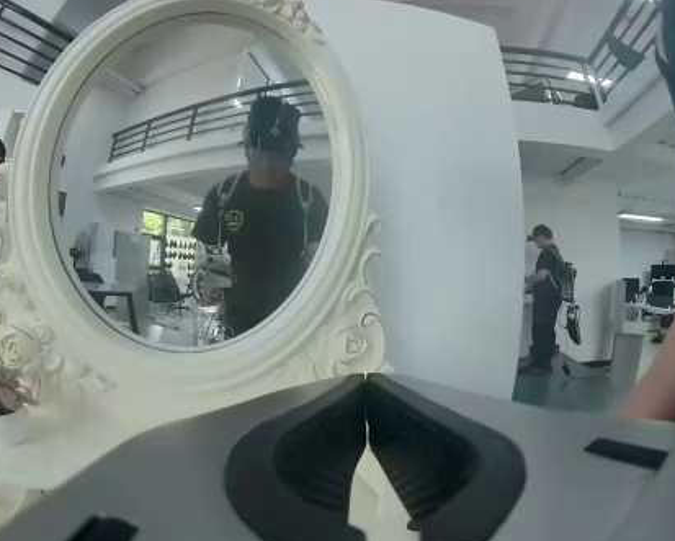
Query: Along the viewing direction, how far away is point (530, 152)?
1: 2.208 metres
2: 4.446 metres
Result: 1
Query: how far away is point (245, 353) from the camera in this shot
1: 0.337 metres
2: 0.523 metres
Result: 1
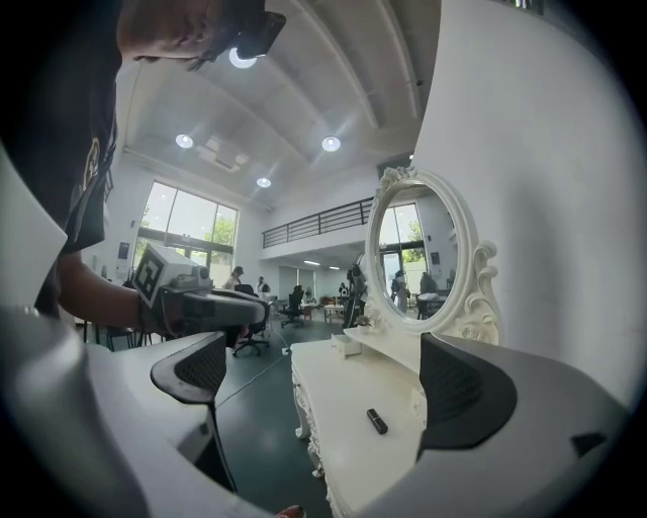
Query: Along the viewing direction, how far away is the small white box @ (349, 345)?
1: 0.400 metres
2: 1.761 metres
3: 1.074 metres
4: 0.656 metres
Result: 4
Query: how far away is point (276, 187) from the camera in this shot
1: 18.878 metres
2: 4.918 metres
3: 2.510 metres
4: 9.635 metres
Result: 2
